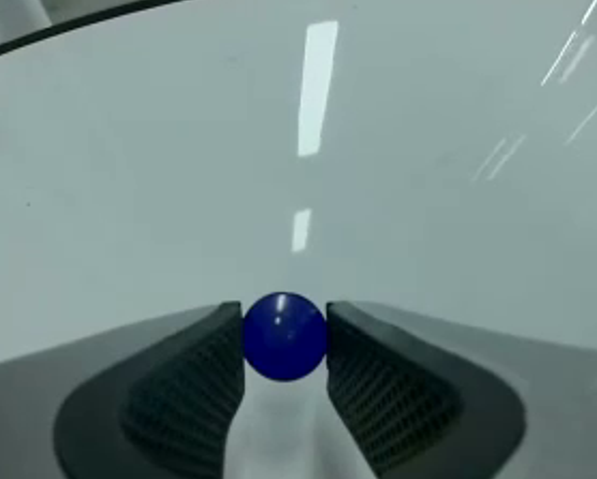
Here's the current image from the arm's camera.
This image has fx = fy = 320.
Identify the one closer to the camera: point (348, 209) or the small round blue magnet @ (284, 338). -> the small round blue magnet @ (284, 338)
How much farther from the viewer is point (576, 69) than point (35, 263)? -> 6.9 cm
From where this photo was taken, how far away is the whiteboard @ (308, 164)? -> 18.2 cm
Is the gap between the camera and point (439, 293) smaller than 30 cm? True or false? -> true
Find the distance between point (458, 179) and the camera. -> 17.8 cm
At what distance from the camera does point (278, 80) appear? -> 21.1 cm
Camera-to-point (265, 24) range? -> 24.1 cm
